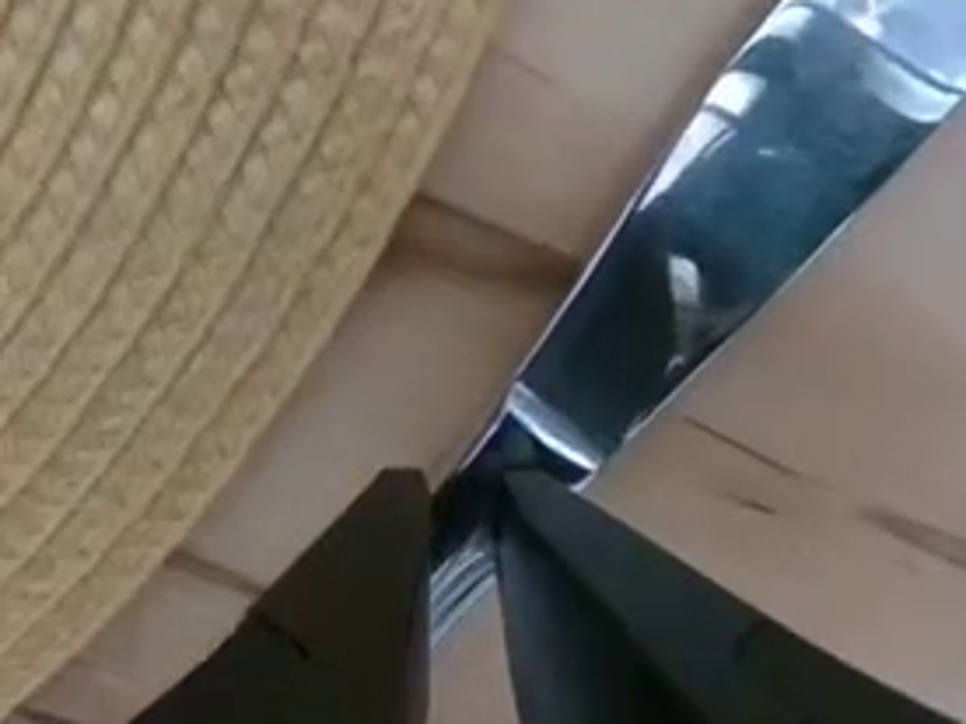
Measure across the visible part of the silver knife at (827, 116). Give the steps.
Actual size ≈ 1.9 cm
Opposite edges: (746, 46), (891, 172)
Apparent size = √((891 - 746)² + (172 - 46)²) = 192 px
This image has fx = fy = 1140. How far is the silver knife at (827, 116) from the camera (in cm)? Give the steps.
Distance = focal length · actual size / apparent size = 1140 · 1.9 / 192 = 11.3 cm
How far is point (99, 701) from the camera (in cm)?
12.0
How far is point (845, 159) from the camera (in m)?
0.11
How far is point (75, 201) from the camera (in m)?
0.11
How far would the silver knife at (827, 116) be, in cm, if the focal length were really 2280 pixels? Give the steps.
Distance = focal length · actual size / apparent size = 2280 · 1.9 / 192 = 22.6 cm
